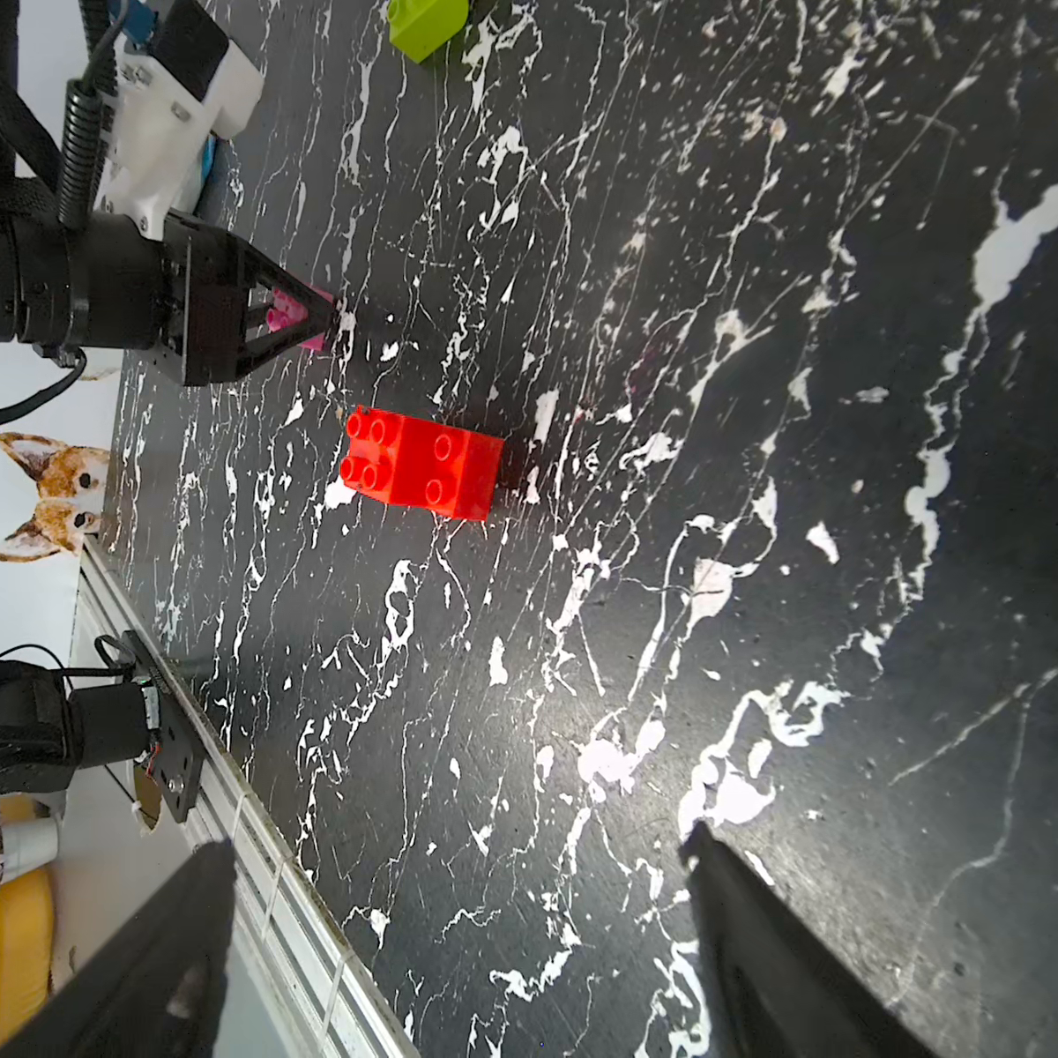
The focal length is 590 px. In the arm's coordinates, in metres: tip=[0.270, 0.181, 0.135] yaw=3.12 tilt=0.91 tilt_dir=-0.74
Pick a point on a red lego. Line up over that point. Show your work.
Red lego: at (426, 465)
Spot straight below the gripper: (749, 739)
Gap right in the picture: about -0.100 m
Gap up in the picture: about 0.087 m
Picture right, in the arm's axes = (cos(yaw), sin(yaw)) = (cos(3.12), sin(3.12)) = (-1.000, 0.022)
Picture up, in the arm's axes = (-sin(yaw), cos(yaw)) = (-0.022, -1.000)
Move = gap right * picture right + gap up * picture up = -0.100 * (-1.000, 0.022) + 0.087 * (-0.022, -1.000) = (0.098, -0.089) m
Target = tip + move = (0.270, 0.181) + (0.098, -0.089) = (0.368, 0.092) m
Length of the move = sqrt(0.098^2 + (-0.089)^2) = 0.132 m
Already lined up (within 0.02 m)? 0.132 >= 0.02, so no
